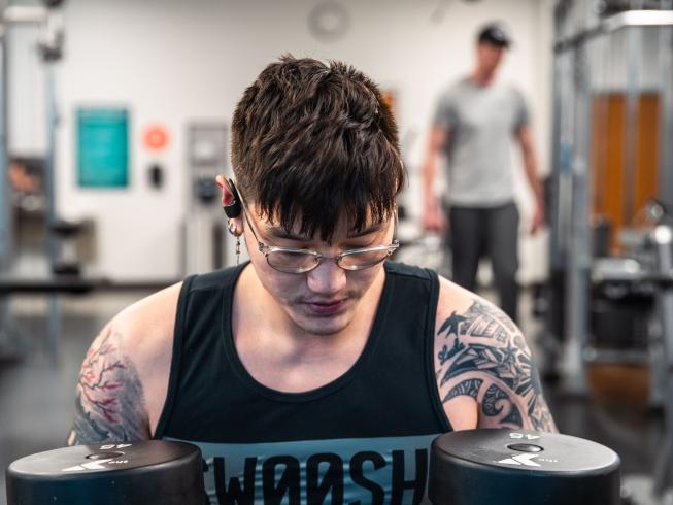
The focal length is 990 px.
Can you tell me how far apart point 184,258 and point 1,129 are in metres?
3.81

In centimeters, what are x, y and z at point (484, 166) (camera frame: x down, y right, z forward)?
(-34, 59, 393)

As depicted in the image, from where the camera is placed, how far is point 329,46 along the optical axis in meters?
8.68

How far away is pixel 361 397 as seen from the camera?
1.04 meters

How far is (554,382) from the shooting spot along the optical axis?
4534 millimetres

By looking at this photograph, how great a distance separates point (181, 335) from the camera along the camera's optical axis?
3.54ft

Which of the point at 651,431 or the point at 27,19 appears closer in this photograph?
the point at 651,431

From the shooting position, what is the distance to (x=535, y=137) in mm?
8839

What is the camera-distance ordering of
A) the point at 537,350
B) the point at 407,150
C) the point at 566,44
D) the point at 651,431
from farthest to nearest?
1. the point at 407,150
2. the point at 537,350
3. the point at 566,44
4. the point at 651,431

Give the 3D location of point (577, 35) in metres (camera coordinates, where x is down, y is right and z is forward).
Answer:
(-0.91, 1.01, 4.16)

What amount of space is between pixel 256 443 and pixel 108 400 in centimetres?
18

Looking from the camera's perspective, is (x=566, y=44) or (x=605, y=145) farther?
(x=605, y=145)

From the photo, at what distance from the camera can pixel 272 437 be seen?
104 centimetres

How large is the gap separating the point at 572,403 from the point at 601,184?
14.9ft

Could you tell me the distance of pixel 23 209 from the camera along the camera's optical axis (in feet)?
26.3

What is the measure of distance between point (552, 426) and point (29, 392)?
3.57 meters

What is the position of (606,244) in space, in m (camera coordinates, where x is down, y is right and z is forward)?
(-0.04, 1.22, 4.50)

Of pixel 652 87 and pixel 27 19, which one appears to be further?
pixel 652 87

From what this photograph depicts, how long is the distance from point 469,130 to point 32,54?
5193mm

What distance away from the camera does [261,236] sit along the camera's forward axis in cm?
98

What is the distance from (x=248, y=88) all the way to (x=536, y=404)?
466mm

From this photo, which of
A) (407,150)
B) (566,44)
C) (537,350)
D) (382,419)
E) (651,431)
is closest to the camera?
(382,419)

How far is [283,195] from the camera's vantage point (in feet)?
3.01
